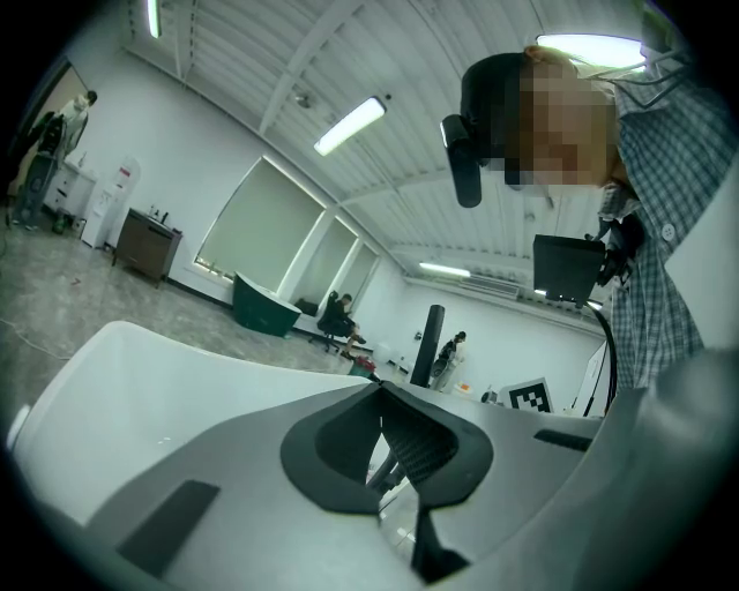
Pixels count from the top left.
The depth of pixel (515, 357) is 3.28 m.
Comparing pixel (380, 291) with pixel (517, 351), the nearer to the camera is pixel (517, 351).
Pixel (370, 336) sits 5.07 m from the camera.
In the comparison between pixel (364, 330) and pixel (380, 191), the closer to the camera is pixel (380, 191).
Along the camera's viewing axis, pixel (480, 274) is 3.88 m out.
Measured point to point, pixel (380, 291) and pixel (515, 357) are 3.87 m apart.
